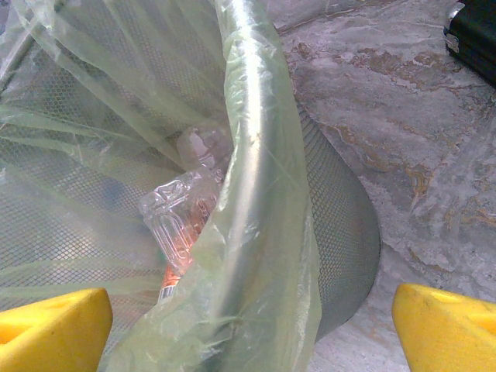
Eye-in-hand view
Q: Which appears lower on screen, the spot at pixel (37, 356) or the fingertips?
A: the spot at pixel (37, 356)
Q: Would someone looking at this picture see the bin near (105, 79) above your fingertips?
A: yes
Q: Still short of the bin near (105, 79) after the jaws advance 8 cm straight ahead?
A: yes
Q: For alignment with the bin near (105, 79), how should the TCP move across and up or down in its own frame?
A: left: 109 mm and up: 48 mm
